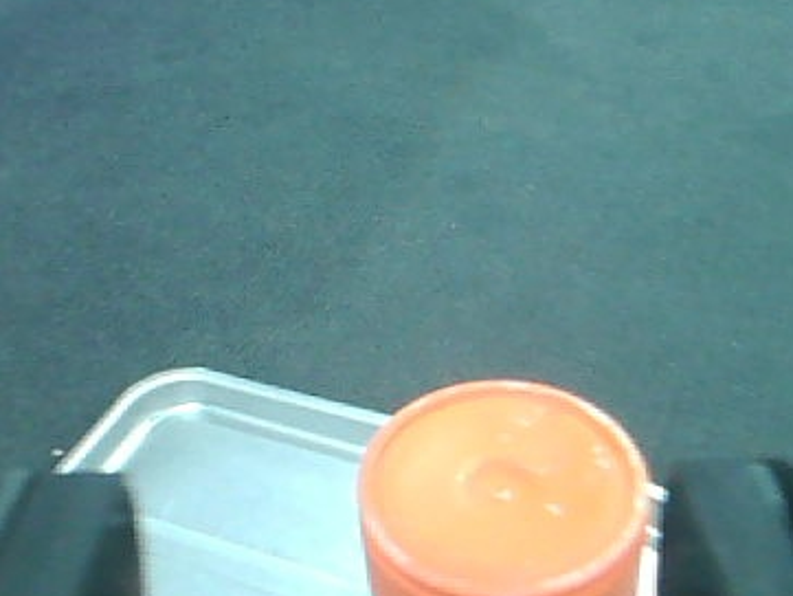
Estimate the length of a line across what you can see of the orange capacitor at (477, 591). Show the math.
Real size ≈ 3.9 cm
Opposite edges: (374, 591), (633, 591)
Apparent size = 633 - 374 = 259 px
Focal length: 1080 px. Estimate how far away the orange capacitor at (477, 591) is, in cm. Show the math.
Depth = focal length * real size / apparent size = 1080 * 3.9 / 259 = 16.3 cm
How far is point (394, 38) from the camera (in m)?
0.49
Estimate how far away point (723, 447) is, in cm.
28.0
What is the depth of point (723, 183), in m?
0.38
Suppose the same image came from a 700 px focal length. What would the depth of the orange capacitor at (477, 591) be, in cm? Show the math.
Depth = focal length * real size / apparent size = 700 * 3.9 / 259 = 10.5 cm
